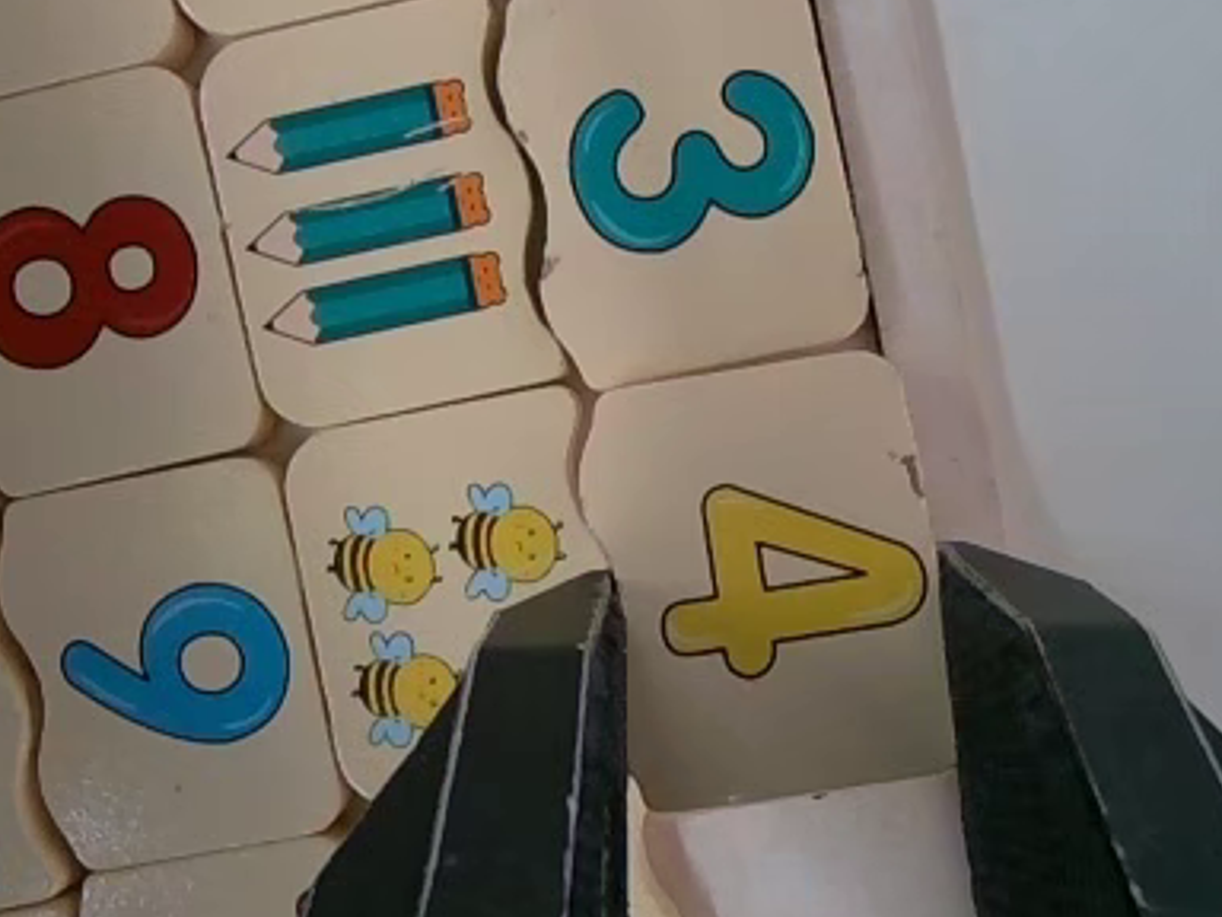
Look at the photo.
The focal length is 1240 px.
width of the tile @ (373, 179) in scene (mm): 27
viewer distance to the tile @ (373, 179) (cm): 11.0
